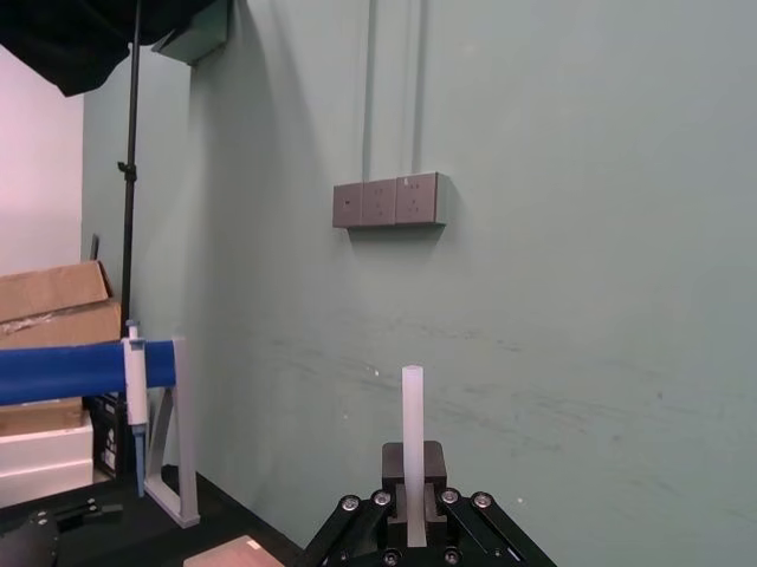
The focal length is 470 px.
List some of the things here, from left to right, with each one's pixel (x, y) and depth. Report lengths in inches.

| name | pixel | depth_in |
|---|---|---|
| cardboard box | [18, 419] | 60.4 |
| blue roll | [26, 375] | 22.7 |
| cardboard box | [27, 294] | 62.9 |
| white foam box | [34, 466] | 60.3 |
| black cloth | [75, 45] | 42.1 |
| cardboard box | [98, 323] | 67.5 |
| black cloth | [144, 535] | 26.0 |
| white stand | [182, 508] | 27.4 |
| wall power socket | [418, 199] | 31.9 |

